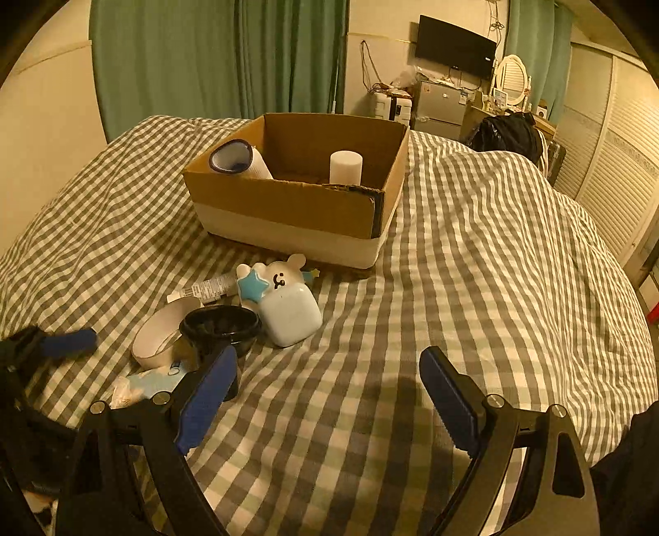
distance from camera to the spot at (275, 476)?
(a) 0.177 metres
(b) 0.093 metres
b
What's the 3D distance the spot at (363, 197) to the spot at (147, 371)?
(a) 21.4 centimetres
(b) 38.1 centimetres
a
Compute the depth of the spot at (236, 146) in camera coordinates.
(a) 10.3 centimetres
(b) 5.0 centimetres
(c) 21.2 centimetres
c
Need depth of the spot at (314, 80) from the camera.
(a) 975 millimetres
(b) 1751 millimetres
b
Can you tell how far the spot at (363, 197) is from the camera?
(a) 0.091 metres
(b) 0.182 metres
b
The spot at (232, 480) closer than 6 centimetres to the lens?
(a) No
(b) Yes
a
